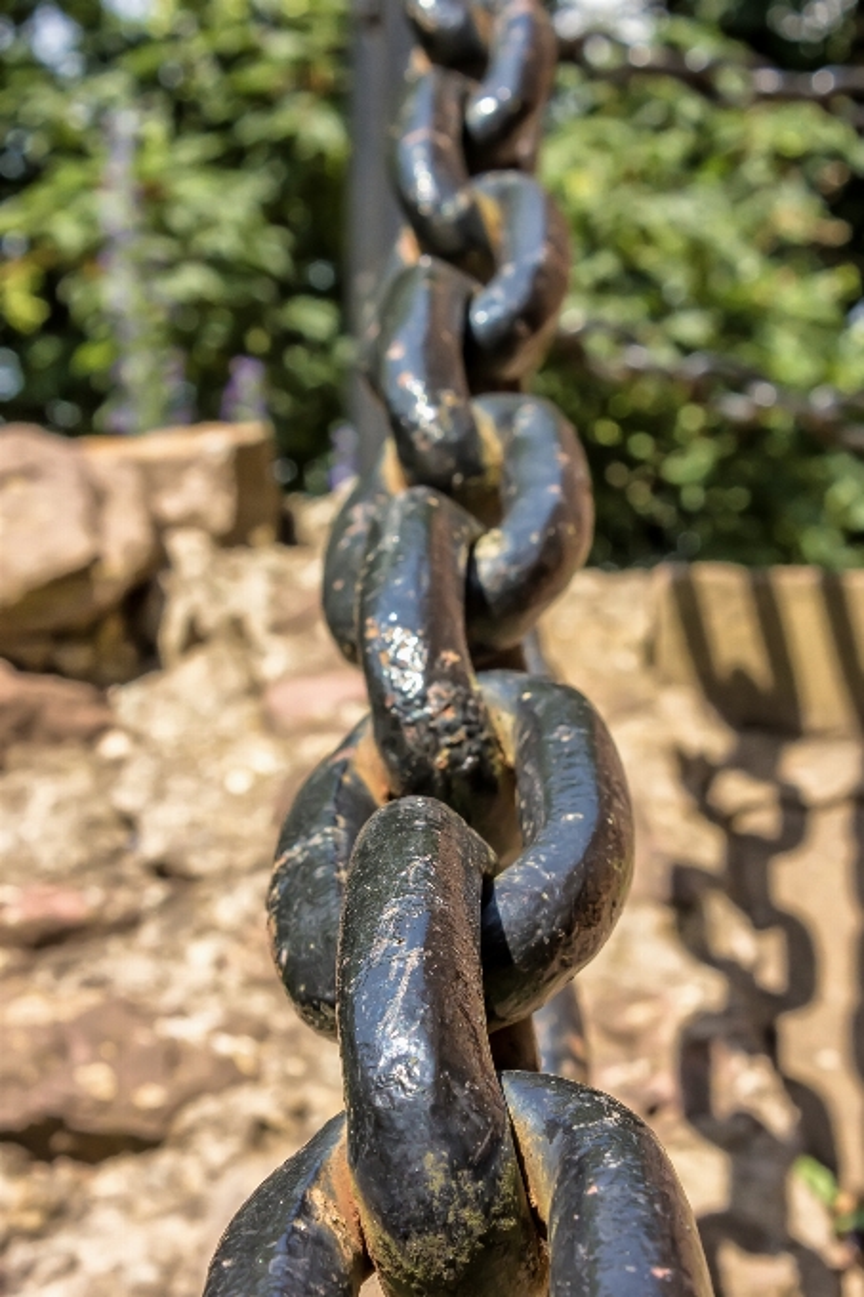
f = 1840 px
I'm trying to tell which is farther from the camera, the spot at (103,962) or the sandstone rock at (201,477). The sandstone rock at (201,477), by depth.
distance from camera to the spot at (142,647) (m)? 1.537 m.
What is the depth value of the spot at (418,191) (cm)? Its depth is about 85.3 cm.
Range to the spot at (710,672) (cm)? 160.5 cm.
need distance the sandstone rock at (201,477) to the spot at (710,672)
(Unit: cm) 47.6 cm
